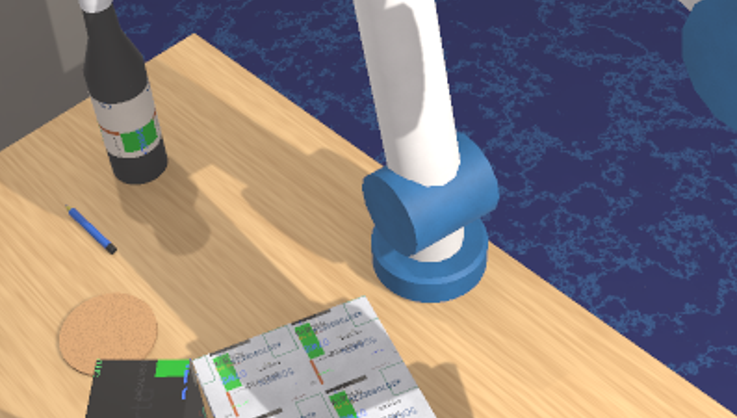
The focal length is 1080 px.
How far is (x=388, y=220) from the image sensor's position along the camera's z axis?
94.8cm

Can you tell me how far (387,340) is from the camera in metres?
0.944

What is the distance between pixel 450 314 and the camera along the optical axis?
38.84 inches

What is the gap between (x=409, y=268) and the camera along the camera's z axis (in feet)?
3.210

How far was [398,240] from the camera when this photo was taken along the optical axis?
3.124 feet

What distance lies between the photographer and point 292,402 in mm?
905

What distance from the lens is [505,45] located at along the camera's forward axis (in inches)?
105.65
